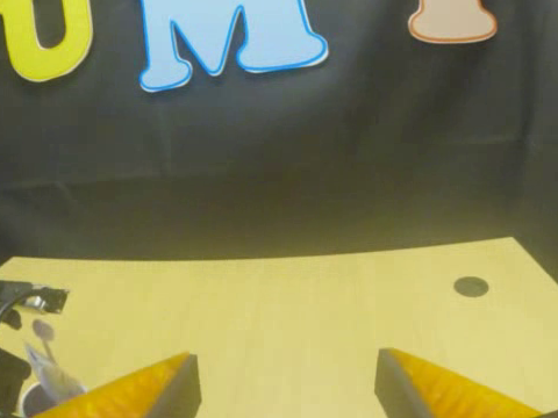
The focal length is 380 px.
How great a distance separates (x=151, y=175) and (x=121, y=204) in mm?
113

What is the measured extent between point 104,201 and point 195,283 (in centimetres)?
32.2

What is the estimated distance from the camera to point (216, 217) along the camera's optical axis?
700 mm

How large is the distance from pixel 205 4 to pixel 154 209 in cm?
46.2

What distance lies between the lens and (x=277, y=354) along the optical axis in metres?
0.430

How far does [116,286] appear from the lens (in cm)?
62.8

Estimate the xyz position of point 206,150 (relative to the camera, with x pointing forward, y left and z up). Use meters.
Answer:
(0.658, 0.132, 0.120)

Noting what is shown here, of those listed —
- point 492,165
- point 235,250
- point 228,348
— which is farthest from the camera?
point 235,250

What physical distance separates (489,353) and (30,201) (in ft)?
3.253

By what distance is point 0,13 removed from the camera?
2.053 ft

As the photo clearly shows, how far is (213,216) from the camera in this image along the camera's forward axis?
70.1cm

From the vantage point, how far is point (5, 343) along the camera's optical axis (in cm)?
45.8

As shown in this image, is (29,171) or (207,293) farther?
(29,171)

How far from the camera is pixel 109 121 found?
0.697 m

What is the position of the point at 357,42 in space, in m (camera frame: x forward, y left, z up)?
(0.510, -0.120, 0.289)

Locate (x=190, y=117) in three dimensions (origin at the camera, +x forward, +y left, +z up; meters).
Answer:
(0.648, 0.163, 0.188)

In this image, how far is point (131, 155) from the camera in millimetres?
706

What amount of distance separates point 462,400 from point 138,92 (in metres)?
0.736

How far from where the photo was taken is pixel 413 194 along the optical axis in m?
0.601

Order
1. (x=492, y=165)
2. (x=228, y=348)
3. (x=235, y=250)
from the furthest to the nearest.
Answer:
(x=235, y=250) → (x=492, y=165) → (x=228, y=348)

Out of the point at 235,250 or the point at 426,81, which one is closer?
the point at 426,81

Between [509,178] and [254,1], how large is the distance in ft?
1.802
